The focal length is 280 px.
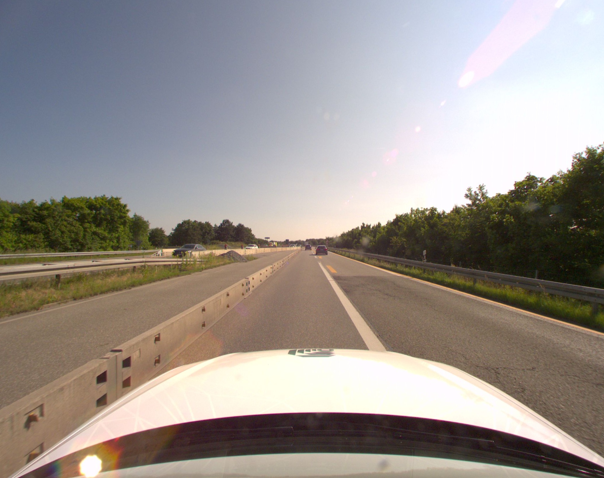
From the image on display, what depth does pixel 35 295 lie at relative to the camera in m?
7.43

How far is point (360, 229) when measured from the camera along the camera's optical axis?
64516mm

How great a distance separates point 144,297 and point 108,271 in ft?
15.3

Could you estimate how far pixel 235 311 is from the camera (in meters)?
6.37

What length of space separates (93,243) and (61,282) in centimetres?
3724

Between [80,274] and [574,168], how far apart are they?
65.4 feet

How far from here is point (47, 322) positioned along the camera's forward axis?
5651mm

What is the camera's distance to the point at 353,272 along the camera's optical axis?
1519 centimetres

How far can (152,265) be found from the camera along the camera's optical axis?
1342 centimetres

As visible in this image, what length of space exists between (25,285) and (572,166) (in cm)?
1966

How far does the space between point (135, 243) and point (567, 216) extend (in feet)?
195

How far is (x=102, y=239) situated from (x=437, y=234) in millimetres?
46195

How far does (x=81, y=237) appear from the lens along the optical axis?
3663cm

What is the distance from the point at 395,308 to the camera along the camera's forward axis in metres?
6.60

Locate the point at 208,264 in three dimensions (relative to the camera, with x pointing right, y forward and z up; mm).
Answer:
(-6479, 19601, -1769)

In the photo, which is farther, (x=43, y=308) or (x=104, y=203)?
(x=104, y=203)

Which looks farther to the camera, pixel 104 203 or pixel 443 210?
pixel 104 203

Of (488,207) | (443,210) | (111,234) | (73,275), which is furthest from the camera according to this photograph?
(111,234)

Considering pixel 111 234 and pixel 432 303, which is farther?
pixel 111 234

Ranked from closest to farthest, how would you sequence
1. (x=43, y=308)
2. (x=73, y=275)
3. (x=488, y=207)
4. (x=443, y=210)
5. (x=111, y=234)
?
(x=43, y=308) → (x=73, y=275) → (x=488, y=207) → (x=443, y=210) → (x=111, y=234)

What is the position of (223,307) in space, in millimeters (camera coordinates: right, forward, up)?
(-1694, 6135, -1481)

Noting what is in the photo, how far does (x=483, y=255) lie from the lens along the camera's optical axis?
17.1m

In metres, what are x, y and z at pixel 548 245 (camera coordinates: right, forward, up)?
(11.45, 12.77, -0.32)
